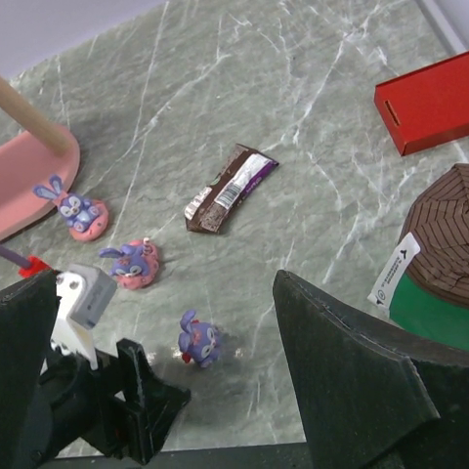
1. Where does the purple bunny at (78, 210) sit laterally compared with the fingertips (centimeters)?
13.1 centimeters to the left.
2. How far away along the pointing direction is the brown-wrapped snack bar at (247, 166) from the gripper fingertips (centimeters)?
27.0 centimeters.
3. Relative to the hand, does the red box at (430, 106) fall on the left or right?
Right.
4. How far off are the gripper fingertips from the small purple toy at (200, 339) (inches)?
8.9 inches.
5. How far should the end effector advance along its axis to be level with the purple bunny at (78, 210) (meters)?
0.271 meters.
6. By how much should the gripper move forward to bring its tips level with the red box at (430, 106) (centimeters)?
26.8 centimeters.
